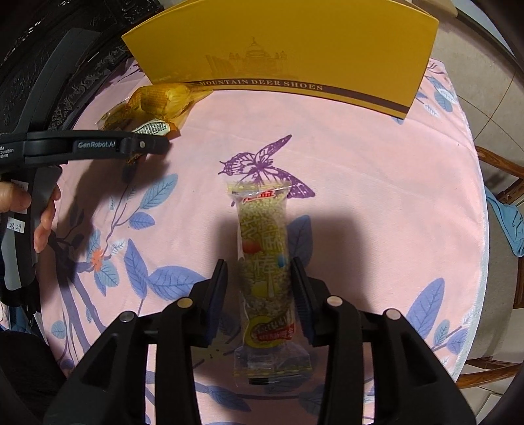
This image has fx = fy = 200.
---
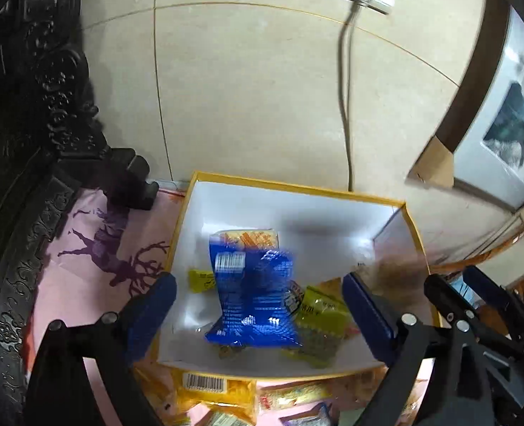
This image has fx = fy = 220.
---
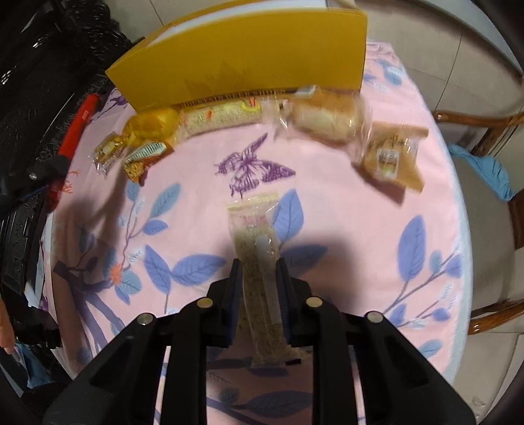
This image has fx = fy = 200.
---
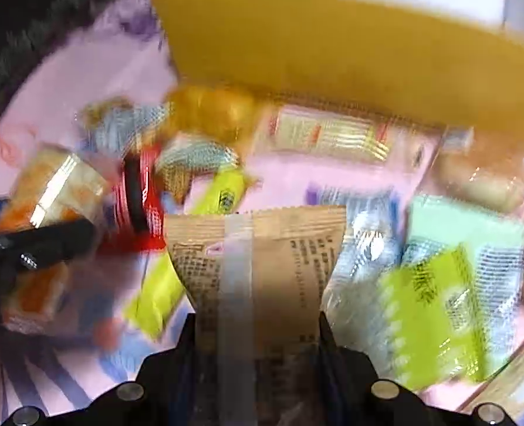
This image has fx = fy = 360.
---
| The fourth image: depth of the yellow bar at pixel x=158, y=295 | 0.216 m |
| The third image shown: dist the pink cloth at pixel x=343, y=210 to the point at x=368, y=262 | 0.048 m |
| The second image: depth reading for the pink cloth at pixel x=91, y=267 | 0.275 m |
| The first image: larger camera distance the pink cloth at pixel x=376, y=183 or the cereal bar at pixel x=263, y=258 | The pink cloth |
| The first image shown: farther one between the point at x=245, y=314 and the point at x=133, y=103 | The point at x=133, y=103 |
